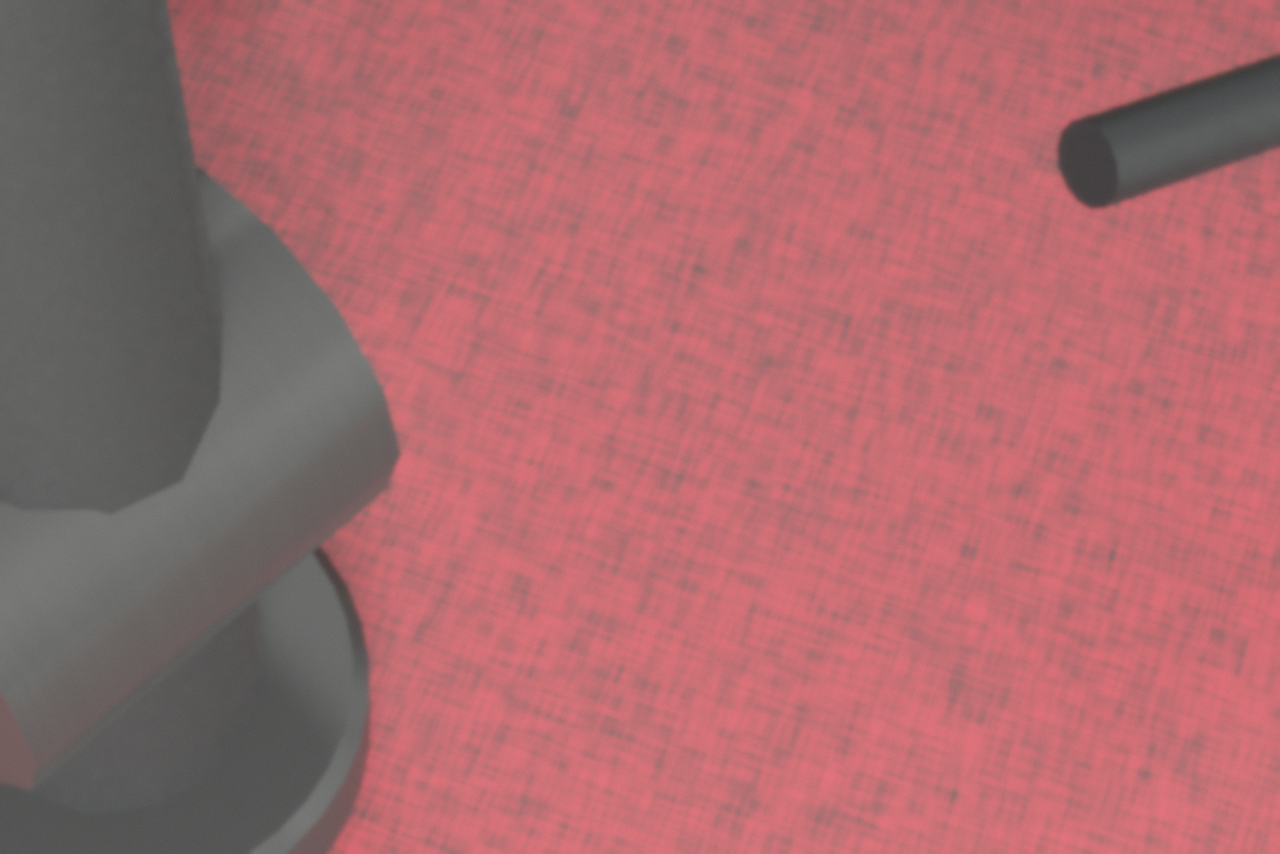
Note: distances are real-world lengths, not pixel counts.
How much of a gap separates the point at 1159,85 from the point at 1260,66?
0.548 ft

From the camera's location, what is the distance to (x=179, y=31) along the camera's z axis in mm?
859

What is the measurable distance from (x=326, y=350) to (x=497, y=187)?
9.43 inches

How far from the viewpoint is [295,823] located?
0.698 m

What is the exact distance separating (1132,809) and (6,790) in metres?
0.282

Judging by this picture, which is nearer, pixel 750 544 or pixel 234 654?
pixel 234 654

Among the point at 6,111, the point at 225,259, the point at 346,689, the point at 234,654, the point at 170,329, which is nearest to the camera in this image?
the point at 6,111

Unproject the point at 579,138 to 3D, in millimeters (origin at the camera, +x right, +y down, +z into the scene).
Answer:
(-17, -83, 849)

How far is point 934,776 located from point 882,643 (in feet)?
0.129

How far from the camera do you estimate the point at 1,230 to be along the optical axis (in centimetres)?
50.3

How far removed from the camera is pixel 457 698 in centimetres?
75.5

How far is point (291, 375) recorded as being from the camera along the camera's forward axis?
602 millimetres

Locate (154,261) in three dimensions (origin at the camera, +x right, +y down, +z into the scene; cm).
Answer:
(-8.9, -3.0, 53.7)

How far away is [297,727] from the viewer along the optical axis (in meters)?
0.710

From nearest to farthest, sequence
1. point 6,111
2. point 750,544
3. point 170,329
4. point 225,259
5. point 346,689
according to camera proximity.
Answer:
point 6,111 → point 170,329 → point 225,259 → point 346,689 → point 750,544

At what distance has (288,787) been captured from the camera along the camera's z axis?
2.302ft

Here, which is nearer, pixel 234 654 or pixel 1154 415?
pixel 234 654

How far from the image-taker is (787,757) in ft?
2.471

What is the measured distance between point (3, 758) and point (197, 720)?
2.81 inches

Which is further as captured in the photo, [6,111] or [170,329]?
[170,329]

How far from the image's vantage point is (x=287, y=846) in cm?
69.7

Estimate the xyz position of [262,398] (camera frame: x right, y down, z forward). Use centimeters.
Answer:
(-7.7, -0.6, 59.8)

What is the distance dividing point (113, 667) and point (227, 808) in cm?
11.3
